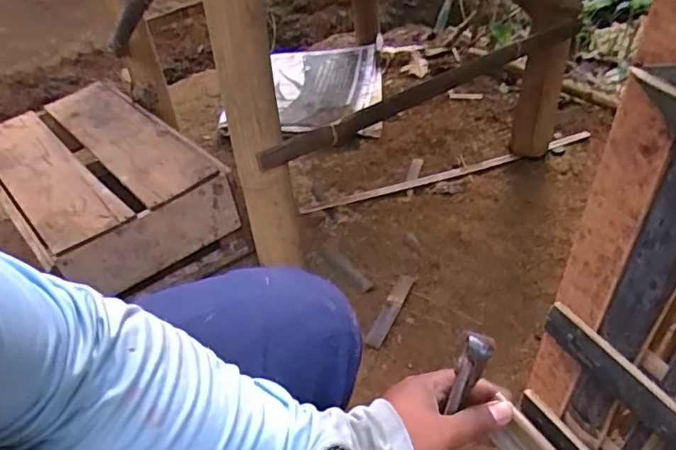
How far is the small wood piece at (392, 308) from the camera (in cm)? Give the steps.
Edge pixels: (408, 275), (370, 348)
True size ≈ 14.7 cm
Apparent size = √((408 - 370)² + (348 - 275)²) = 82 px
Focal length ≈ 560 px
Depth = focal length × true size / apparent size = 560 × 14.7 / 82 = 100.4 cm
